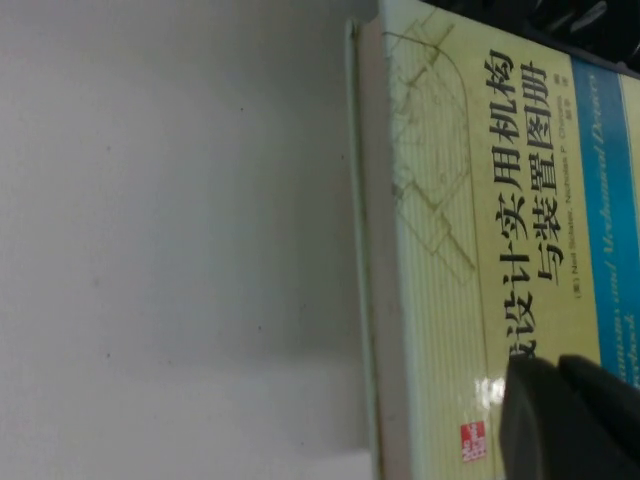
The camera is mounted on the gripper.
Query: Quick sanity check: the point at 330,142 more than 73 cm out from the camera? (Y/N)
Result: N
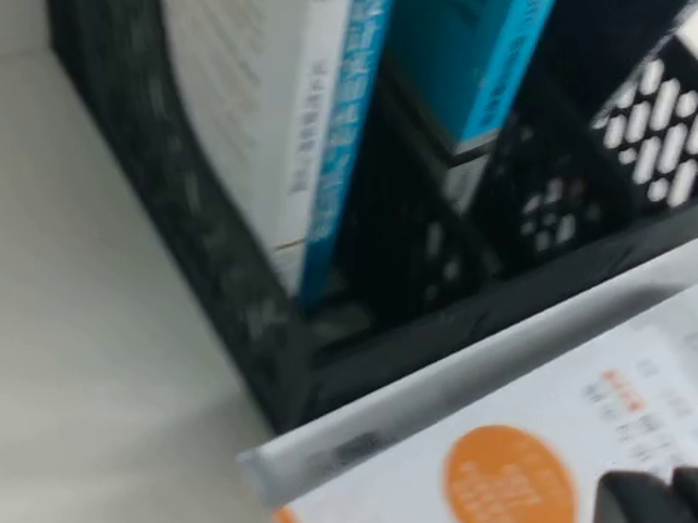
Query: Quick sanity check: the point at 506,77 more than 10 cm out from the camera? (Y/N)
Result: Y
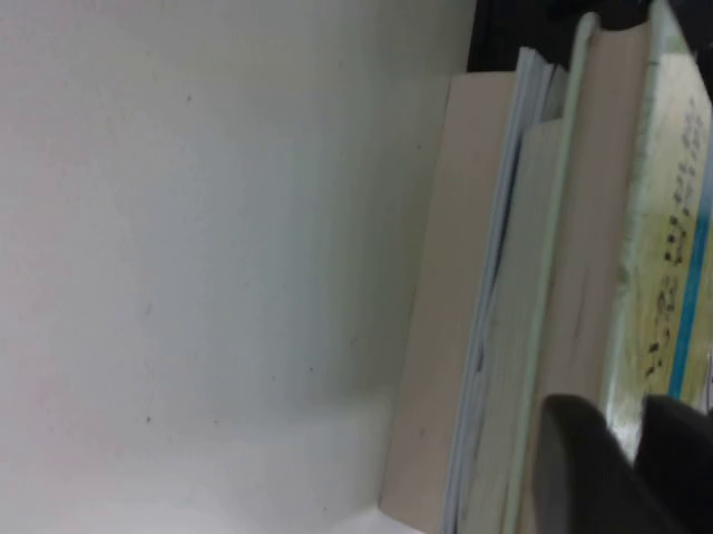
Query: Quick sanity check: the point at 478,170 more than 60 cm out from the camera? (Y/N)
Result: N
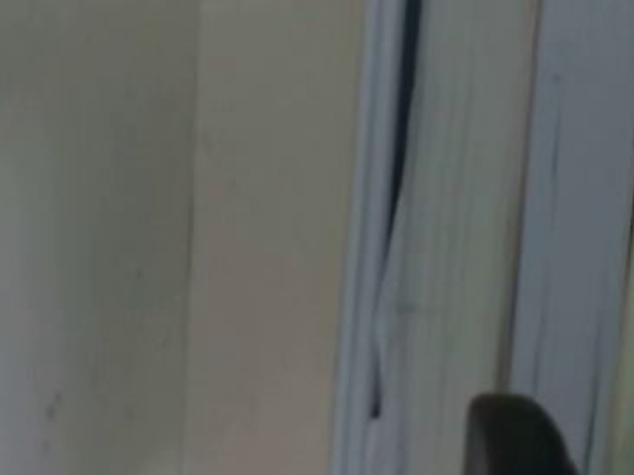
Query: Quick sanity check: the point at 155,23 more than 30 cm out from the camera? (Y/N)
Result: N
